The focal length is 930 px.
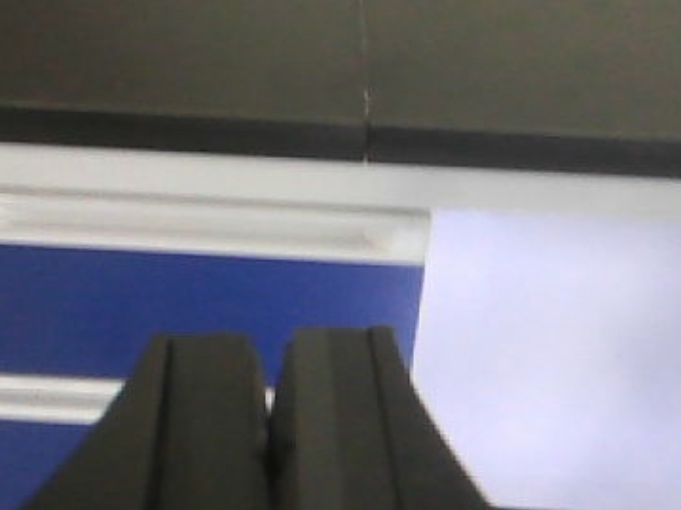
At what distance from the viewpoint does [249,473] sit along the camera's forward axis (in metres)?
0.10

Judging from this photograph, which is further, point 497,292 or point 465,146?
point 497,292

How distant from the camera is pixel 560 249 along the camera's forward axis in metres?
0.97

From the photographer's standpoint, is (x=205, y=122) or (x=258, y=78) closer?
(x=205, y=122)

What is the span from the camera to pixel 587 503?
3.917 ft

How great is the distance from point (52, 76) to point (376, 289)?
22.6 centimetres

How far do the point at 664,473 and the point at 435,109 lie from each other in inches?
31.88

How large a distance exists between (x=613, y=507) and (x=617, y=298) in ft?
1.06

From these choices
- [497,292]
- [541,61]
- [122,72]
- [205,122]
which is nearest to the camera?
[205,122]

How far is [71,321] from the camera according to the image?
1.897 feet

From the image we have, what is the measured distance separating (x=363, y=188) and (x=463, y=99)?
0.07 m

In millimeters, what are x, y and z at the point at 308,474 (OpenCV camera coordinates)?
(-3, 21, 92)

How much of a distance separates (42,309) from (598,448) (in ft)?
2.50

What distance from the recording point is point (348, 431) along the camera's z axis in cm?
9.8

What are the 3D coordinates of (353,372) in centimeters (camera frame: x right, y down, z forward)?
(0.1, 1.3, 10.9)

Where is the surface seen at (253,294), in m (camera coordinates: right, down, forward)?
(-0.053, 0.024, 0.568)

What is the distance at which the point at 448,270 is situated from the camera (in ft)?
3.24

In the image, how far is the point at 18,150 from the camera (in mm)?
488

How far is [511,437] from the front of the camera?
3.704 feet

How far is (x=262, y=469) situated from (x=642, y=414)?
1074 millimetres

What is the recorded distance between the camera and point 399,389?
4.19 inches

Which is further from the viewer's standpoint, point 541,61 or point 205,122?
point 541,61

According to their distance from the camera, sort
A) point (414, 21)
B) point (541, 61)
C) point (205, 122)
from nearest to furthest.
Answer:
point (205, 122) → point (541, 61) → point (414, 21)
